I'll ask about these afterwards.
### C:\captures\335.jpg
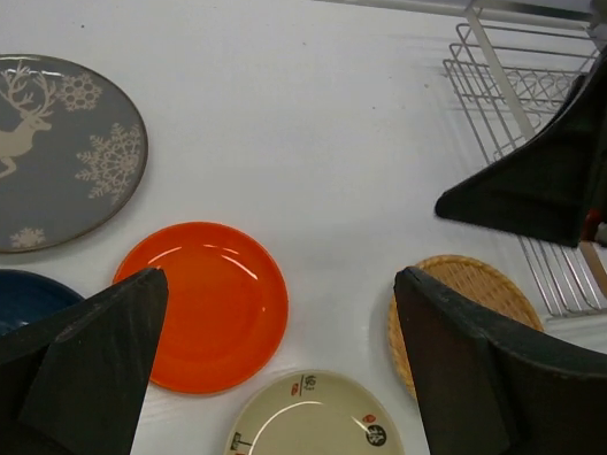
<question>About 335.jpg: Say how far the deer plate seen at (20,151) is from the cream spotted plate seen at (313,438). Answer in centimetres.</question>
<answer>~36.3cm</answer>
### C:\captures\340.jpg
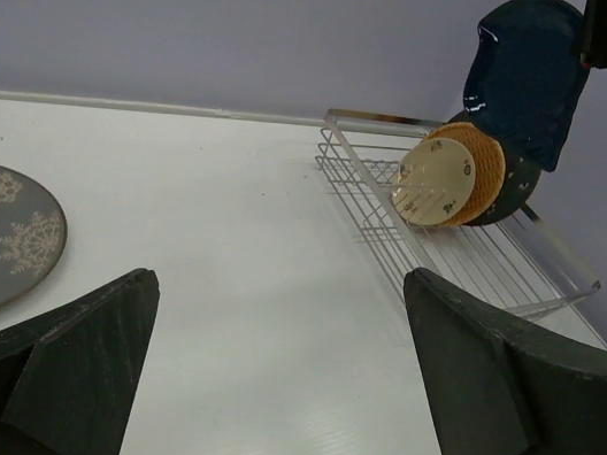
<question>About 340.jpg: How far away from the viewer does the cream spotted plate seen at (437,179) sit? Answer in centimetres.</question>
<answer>~75.3cm</answer>
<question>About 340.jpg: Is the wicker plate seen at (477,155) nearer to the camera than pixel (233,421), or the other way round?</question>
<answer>pixel (233,421)</answer>
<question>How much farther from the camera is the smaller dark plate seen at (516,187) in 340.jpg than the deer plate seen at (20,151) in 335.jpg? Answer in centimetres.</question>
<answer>30.5cm</answer>
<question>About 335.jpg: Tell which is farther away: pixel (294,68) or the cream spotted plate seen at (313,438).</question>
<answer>pixel (294,68)</answer>
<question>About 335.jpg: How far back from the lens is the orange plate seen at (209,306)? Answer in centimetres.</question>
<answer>~39.2cm</answer>
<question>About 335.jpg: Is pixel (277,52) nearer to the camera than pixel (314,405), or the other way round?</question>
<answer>pixel (314,405)</answer>
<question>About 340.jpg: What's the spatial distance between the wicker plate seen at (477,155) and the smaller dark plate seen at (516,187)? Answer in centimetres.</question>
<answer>~7.9cm</answer>
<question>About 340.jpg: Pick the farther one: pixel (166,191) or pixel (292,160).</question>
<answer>pixel (292,160)</answer>
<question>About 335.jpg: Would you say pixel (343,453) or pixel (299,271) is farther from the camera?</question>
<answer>pixel (299,271)</answer>
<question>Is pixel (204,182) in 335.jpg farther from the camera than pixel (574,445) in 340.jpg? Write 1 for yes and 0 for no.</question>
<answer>1</answer>
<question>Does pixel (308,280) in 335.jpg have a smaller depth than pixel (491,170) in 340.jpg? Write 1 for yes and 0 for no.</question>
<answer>1</answer>
